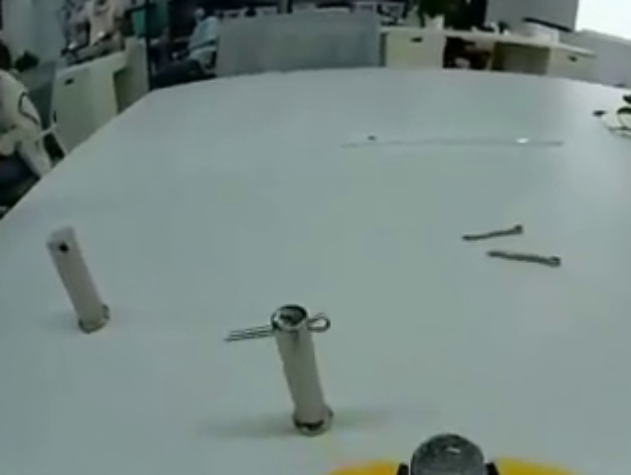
What distance is the cotter pin at [265, 331] from the camera at?
A: 228 mm
B: 155 mm
Answer: B
Could you figure out which of the spot at pixel [121, 277] and the spot at pixel [381, 167] is farther away?
A: the spot at pixel [381, 167]
B: the spot at pixel [121, 277]
Answer: A
Which sits in front relative to the camera, the spot at pixel [519, 323] or the spot at pixel [473, 41]?
A: the spot at pixel [473, 41]
B: the spot at pixel [519, 323]
Answer: B
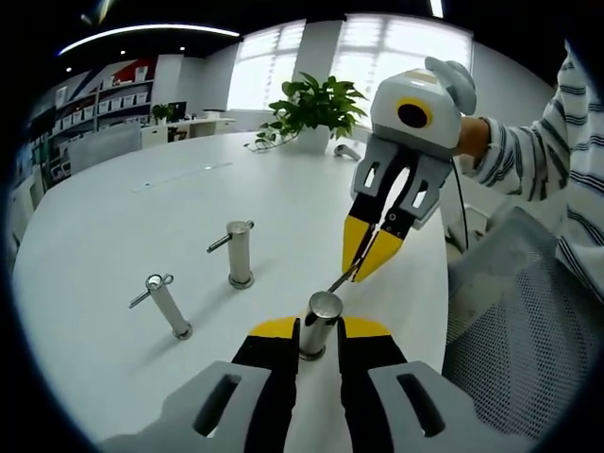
What distance is the held pin at [321, 324] from the camera at?
A: 109 mm
B: 156 mm
Answer: A
Could you figure out which of the spot at pixel [372, 135] and the spot at pixel [462, 244] is farther away?
A: the spot at pixel [372, 135]
B: the spot at pixel [462, 244]
Answer: B
Which sits in front relative to the camera, the spot at pixel [291, 339] or the spot at pixel [257, 106]?
A: the spot at pixel [291, 339]
B: the spot at pixel [257, 106]
Answer: A
